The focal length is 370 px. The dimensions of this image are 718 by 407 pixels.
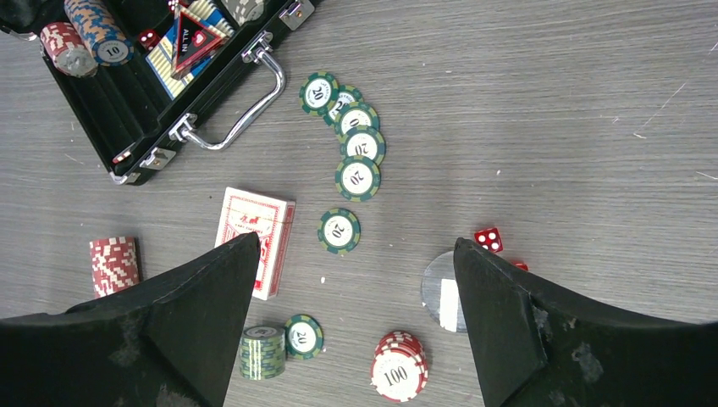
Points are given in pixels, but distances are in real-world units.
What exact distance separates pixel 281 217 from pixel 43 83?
389 millimetres

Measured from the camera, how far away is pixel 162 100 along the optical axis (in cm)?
37.5

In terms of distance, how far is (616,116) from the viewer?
0.26m

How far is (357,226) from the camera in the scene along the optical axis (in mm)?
316

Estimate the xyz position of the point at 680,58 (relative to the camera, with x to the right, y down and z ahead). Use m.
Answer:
(0.218, -0.100, 0.248)

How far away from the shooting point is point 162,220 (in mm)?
388

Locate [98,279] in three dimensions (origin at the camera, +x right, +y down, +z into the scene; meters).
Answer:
(-0.264, 0.075, 0.365)

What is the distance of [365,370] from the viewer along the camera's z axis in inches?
12.35

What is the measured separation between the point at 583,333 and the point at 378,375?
0.25 metres

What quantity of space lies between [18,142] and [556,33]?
623 millimetres

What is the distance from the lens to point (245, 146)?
357mm

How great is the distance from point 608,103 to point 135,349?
30.9cm

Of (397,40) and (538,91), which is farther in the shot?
(397,40)

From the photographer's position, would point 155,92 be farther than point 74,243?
No

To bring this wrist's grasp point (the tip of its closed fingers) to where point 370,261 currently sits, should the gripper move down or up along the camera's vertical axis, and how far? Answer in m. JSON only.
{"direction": "down", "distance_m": 0.032}

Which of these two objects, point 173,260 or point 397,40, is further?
point 173,260

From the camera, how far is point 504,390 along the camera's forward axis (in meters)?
0.10

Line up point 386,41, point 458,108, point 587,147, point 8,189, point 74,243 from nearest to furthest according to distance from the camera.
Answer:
point 587,147 < point 458,108 < point 386,41 < point 74,243 < point 8,189

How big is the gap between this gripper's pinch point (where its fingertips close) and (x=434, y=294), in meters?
0.17

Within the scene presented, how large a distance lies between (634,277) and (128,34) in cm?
50.5

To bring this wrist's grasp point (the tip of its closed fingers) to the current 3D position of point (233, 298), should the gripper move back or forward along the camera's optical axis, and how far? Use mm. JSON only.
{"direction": "back", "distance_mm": 26}

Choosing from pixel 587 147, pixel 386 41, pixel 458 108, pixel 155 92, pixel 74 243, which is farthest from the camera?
pixel 74 243

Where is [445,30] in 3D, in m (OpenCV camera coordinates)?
(0.069, -0.142, 0.298)

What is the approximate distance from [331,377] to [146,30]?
38.2 cm

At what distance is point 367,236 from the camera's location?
31.6 centimetres

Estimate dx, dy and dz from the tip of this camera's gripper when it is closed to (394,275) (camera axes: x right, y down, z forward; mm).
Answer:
(31, 43, 158)

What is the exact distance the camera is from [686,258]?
0.24 metres
